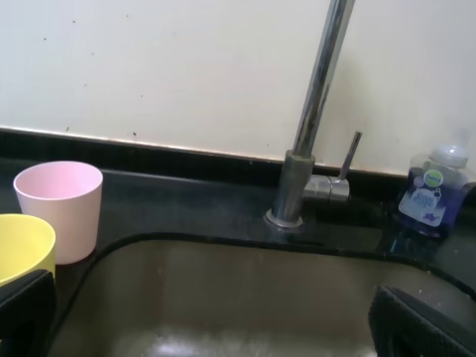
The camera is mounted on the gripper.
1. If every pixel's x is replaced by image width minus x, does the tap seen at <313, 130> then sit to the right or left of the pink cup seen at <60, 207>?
left
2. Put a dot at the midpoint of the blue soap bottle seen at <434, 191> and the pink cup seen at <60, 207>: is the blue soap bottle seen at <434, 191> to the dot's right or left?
right
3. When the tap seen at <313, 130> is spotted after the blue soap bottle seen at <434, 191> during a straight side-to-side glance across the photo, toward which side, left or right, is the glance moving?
left
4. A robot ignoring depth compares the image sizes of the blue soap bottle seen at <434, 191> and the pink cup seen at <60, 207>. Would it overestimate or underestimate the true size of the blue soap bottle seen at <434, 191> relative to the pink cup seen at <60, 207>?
underestimate
